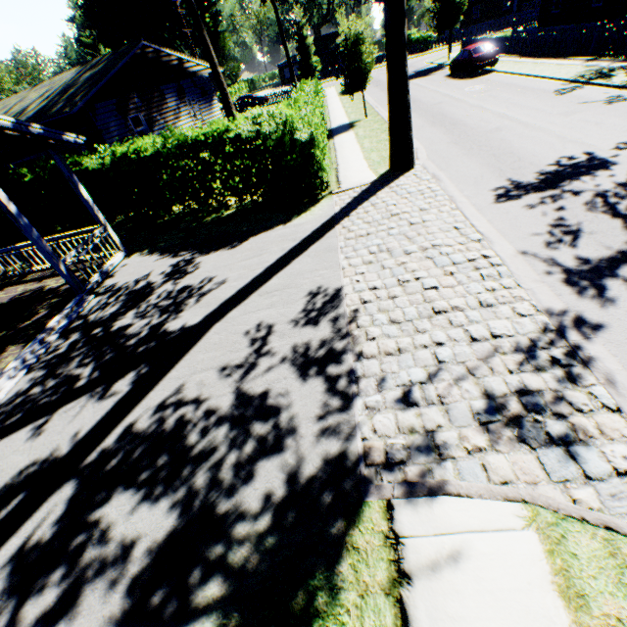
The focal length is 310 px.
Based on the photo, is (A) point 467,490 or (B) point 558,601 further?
(A) point 467,490

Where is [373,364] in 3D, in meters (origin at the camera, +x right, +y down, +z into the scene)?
(0.98, 0.83, 5.08)

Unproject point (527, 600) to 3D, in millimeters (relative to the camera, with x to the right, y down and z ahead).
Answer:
(1839, 2462, 2693)

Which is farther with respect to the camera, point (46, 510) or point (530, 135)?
point (530, 135)

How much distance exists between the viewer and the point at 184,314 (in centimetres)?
749

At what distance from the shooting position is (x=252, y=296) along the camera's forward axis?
745 centimetres

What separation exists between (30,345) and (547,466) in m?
10.4

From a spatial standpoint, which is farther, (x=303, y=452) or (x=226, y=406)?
(x=226, y=406)

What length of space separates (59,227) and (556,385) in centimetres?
2124

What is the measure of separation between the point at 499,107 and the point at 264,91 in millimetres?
63471

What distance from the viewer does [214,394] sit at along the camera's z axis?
5.39m

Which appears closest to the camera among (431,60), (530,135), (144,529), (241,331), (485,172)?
(144,529)

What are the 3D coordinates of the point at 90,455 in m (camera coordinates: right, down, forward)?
(-3.56, 2.26, 5.01)

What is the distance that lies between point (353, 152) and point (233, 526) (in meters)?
15.0

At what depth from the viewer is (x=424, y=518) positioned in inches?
130

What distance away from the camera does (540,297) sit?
5.35m

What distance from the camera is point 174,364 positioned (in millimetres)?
6203

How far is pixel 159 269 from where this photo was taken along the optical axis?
976 centimetres

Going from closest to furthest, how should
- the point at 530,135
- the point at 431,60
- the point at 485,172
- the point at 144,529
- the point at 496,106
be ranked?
the point at 144,529
the point at 485,172
the point at 530,135
the point at 496,106
the point at 431,60

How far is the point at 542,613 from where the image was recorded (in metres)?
2.62

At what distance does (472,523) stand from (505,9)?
3214 inches

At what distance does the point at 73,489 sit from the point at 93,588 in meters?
1.54

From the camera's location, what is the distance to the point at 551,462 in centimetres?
347
